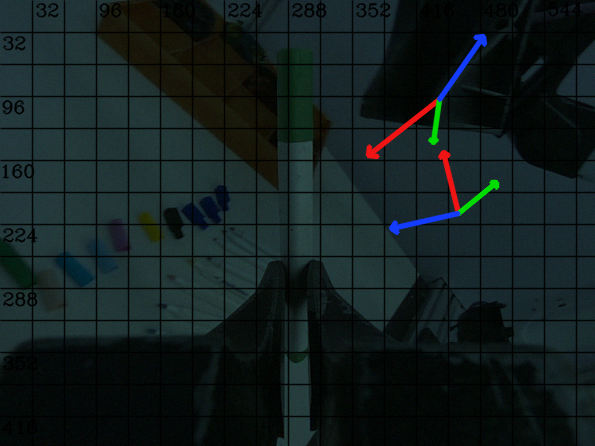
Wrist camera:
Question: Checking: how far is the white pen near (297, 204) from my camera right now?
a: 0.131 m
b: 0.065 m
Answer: a

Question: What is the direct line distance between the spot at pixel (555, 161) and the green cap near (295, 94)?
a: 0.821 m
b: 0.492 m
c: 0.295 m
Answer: c

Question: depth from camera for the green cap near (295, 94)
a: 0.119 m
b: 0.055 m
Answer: a

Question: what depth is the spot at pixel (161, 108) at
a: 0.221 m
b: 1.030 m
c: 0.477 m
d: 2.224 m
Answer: c

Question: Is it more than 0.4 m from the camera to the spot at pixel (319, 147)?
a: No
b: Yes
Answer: b

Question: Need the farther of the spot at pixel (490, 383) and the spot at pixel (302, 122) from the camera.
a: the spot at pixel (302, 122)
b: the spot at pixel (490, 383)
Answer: a

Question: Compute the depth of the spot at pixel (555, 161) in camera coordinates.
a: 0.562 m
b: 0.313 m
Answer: b

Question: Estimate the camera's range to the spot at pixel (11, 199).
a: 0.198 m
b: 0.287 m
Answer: b

